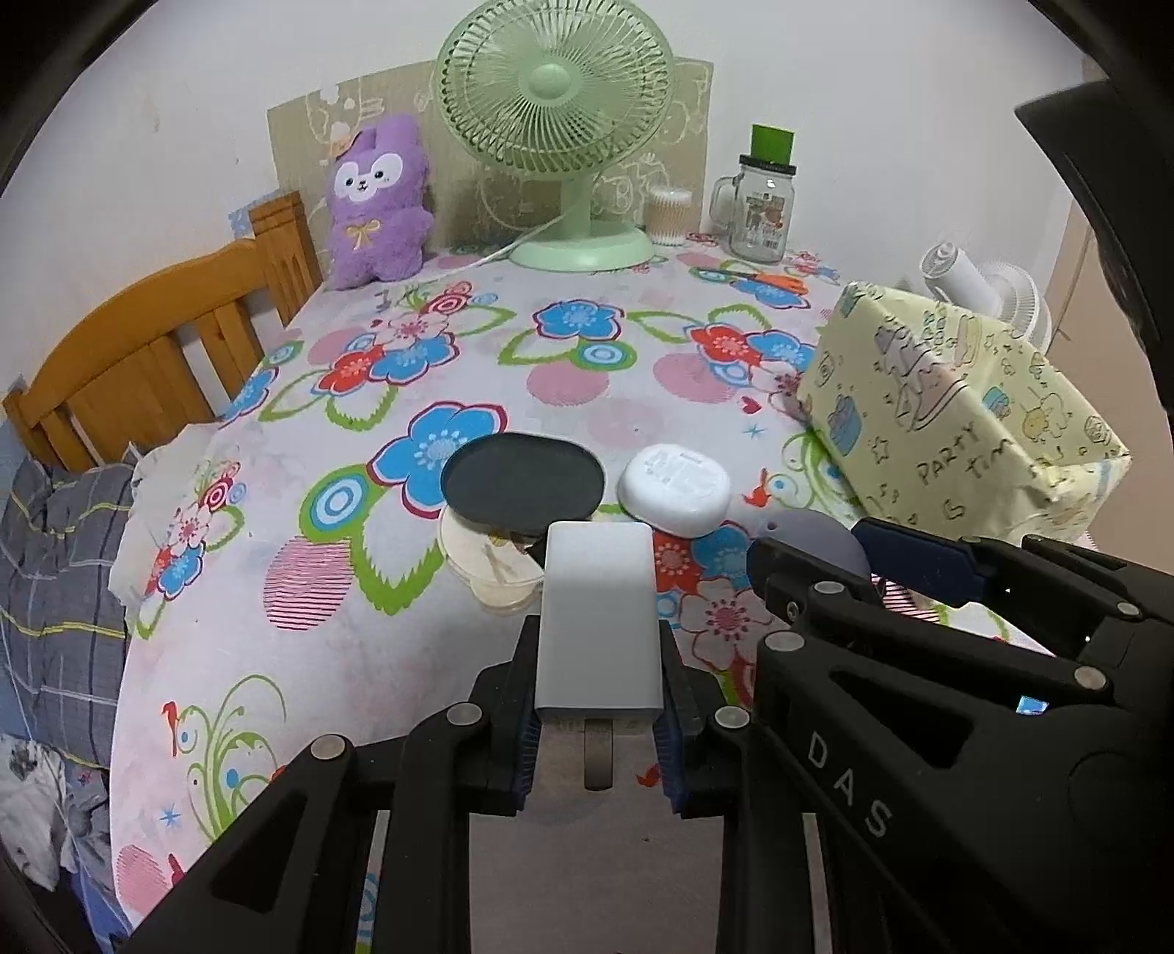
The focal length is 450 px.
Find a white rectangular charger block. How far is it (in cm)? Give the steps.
Location: (601, 627)
Edges: (540, 624), (657, 626)
Size in pixels = sqrt((657 - 540)**2 + (626 - 624)**2) = 117 px
Physical size ~ 2.4 cm
Depth = focal length * physical size / size in pixels = 450 * 2.4 / 117 = 9.2 cm
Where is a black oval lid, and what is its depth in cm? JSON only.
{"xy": [511, 481], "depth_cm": 19.6}
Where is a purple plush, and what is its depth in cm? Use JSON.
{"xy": [381, 227], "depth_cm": 39.1}
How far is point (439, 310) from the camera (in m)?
0.373
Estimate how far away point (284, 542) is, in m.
0.203
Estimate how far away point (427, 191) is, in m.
0.453
